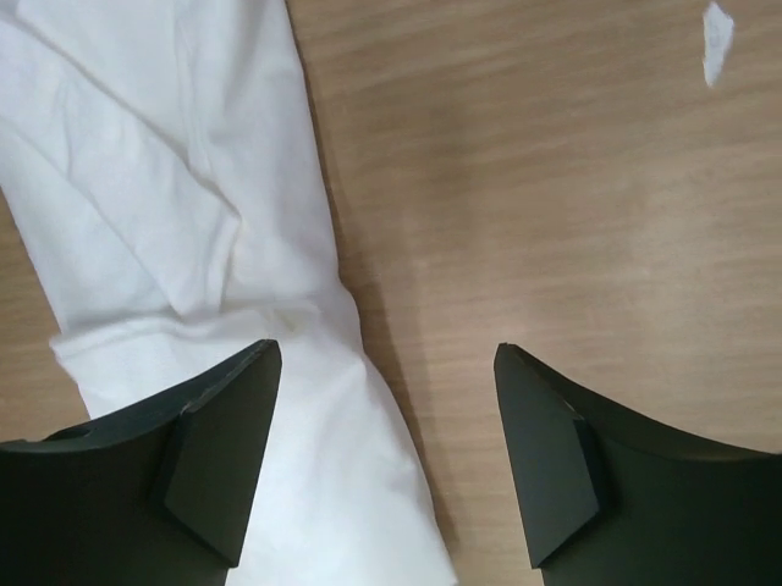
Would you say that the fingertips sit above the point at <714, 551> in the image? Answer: yes
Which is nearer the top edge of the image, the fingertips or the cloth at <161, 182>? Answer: the cloth at <161, 182>
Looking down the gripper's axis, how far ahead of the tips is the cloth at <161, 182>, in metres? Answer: about 0.120 m
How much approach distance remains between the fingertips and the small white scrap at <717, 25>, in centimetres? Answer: about 11.5 cm
